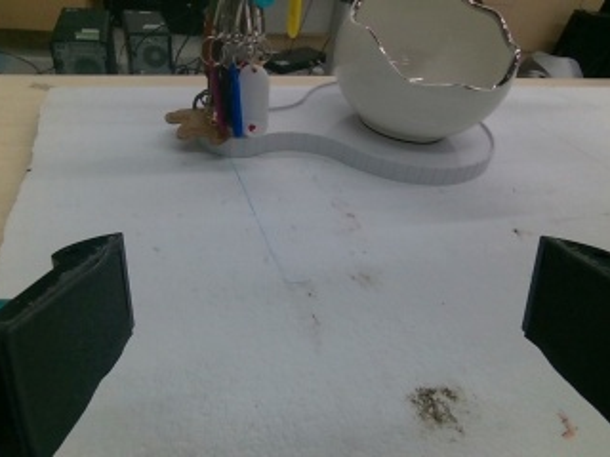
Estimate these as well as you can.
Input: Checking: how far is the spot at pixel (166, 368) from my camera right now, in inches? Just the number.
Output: 6.7
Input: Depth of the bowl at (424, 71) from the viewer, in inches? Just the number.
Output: 14.7
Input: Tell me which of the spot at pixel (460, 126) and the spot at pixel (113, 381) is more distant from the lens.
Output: spot at pixel (460, 126)
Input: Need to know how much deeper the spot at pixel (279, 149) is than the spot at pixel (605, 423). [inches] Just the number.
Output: 5.3
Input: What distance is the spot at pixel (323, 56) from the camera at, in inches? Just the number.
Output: 86.8
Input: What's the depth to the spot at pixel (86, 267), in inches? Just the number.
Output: 2.8
